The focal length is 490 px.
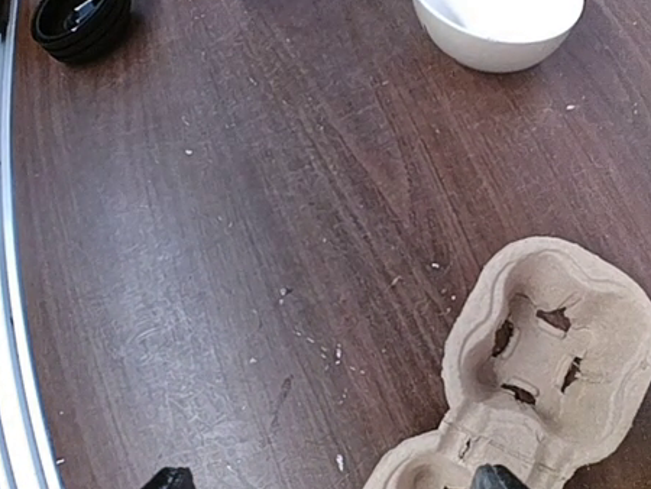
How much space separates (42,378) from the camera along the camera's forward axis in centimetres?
28.9

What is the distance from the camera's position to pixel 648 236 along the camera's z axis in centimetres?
26.9

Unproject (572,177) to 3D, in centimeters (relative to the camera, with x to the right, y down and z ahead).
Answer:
(15.9, -4.3, 28.8)

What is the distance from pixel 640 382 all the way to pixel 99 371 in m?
0.313

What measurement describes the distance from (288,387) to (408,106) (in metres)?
0.195

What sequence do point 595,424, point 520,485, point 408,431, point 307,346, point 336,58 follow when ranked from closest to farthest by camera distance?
point 520,485 → point 595,424 → point 408,431 → point 307,346 → point 336,58

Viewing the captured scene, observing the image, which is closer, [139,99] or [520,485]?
[520,485]

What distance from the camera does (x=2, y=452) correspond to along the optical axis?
0.900ft

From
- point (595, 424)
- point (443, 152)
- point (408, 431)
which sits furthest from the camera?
point (443, 152)

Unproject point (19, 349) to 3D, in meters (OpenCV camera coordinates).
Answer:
(-0.217, 0.075, 0.298)

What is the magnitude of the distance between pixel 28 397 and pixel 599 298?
360mm

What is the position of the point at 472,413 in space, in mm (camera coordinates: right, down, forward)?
(71, 82, 222)

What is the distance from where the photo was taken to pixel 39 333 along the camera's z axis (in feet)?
0.984

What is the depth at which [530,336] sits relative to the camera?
0.259 metres

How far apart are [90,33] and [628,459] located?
1.580 ft

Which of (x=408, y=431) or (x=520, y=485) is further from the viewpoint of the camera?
(x=408, y=431)

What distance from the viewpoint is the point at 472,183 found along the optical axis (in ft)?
0.968

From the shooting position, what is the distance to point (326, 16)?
1.156ft

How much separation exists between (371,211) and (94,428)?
22.3cm

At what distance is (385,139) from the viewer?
1.024 ft

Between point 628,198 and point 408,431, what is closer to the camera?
point 408,431

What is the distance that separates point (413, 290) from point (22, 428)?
27.9cm

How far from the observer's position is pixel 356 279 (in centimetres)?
28.6
